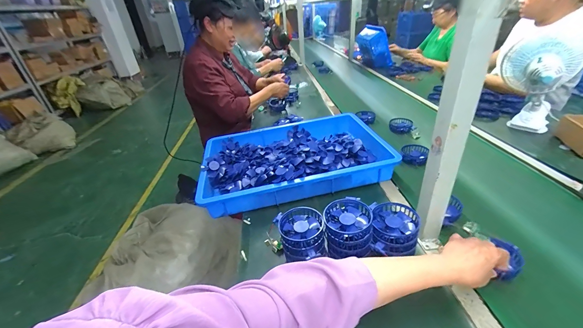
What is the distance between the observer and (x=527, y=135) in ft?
2.820

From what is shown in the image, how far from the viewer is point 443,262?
0.393m

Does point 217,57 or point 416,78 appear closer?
point 217,57

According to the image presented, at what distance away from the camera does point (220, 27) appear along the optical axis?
1055 millimetres

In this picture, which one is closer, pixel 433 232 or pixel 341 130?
pixel 433 232

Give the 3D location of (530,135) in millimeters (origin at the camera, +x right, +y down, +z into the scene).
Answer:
(819, -98, 853)

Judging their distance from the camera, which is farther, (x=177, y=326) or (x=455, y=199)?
(x=455, y=199)

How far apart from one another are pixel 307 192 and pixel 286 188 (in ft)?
0.221

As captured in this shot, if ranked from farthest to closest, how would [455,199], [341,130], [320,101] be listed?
[320,101]
[341,130]
[455,199]

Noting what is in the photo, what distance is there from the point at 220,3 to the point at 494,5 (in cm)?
92.1

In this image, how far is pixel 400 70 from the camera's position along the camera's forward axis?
1485mm

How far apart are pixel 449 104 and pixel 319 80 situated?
152.7 cm

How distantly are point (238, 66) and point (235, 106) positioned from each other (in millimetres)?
320

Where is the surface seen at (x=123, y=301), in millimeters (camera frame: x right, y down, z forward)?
(-126, 103, 186)

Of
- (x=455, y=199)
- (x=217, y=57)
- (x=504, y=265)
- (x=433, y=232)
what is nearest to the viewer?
(x=504, y=265)

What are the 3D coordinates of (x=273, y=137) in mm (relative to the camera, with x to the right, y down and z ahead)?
(-65, -98, 915)

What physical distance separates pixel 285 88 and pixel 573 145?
1.026 m

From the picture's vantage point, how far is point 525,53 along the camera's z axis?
0.829 metres

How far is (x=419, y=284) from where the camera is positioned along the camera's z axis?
0.378m

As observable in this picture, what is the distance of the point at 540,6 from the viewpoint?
1014 mm

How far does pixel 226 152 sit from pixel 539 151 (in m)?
1.051

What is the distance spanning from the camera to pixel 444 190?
46.8 cm

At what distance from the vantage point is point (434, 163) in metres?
0.451
